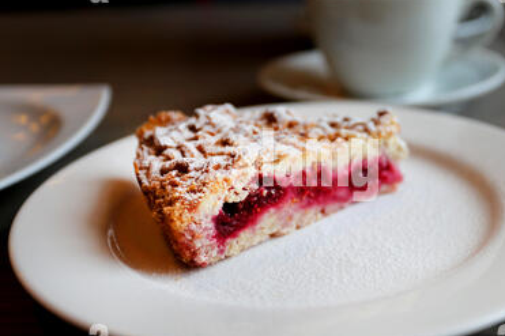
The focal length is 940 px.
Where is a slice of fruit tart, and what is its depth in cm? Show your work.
Pixel: (259, 173)
Edges: (142, 189), (406, 151)
Apparent size = √((406 - 142)² + (189 - 151)²) = 267 px
True size ≈ 10.7 cm
Distance = focal length × true size / apparent size = 940 × 10.7 / 267 = 37.7 cm
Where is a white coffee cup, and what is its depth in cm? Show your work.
Pixel: (396, 27)
Edges: (315, 34), (502, 21)
Apparent size = √((502 - 315)² + (34 - 21)²) = 187 px
True size ≈ 9.8 cm
Distance = focal length × true size / apparent size = 940 × 9.8 / 187 = 49.3 cm
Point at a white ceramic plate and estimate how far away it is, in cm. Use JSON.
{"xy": [324, 270], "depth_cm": 33.6}
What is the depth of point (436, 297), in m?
0.299
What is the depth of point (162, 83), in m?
0.550
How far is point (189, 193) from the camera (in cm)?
35.1
